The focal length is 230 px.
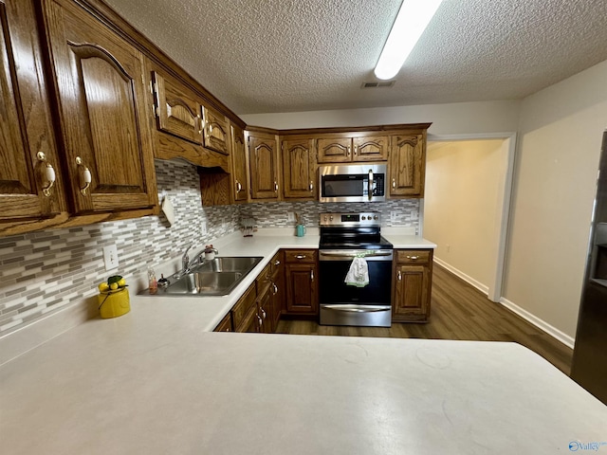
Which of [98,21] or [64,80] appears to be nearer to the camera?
[64,80]

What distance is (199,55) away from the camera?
162 cm

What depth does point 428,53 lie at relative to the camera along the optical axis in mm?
1646

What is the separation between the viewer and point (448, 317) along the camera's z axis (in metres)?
2.58

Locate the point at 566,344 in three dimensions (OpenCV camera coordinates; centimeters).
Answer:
(240, 107, 208)

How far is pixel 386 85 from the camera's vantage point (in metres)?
2.13

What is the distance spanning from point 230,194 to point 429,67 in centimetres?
197

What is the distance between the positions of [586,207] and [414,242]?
1.33 metres

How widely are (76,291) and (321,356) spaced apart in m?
1.14

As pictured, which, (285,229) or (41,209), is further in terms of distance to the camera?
(285,229)

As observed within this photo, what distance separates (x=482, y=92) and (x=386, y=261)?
200 centimetres

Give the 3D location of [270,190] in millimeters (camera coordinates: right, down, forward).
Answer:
(-373, -428, 2598)

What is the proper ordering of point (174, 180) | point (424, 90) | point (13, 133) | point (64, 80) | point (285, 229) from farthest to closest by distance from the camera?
point (285, 229) > point (424, 90) > point (174, 180) > point (64, 80) > point (13, 133)

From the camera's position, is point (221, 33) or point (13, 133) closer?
point (13, 133)

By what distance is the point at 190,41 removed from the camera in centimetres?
147

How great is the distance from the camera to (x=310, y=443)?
50 centimetres

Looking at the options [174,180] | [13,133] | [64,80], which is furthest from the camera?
[174,180]

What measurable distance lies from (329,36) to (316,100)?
1038 millimetres

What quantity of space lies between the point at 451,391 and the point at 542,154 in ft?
9.42

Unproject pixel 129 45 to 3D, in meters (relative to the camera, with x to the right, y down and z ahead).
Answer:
(-0.71, -0.75, 0.93)

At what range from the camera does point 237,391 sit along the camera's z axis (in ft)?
2.09

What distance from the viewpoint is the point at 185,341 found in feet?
2.83

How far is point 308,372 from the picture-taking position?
0.70m
